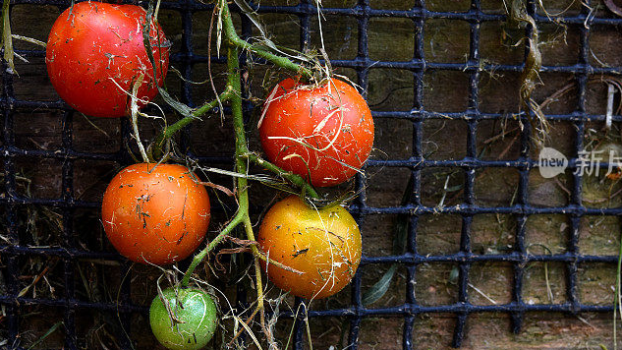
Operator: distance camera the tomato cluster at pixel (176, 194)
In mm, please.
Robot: That's 441 mm.
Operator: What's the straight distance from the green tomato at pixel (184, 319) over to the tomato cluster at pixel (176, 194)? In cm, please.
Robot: I'd say 6.1 cm.
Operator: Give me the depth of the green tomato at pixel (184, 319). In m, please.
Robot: Its depth is about 0.431 m.
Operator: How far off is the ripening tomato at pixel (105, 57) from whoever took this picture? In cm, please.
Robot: That's 44.1 cm.
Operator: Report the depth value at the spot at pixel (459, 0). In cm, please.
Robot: 54.6 cm or so.
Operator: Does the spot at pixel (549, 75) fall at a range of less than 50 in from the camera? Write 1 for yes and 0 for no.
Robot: 1
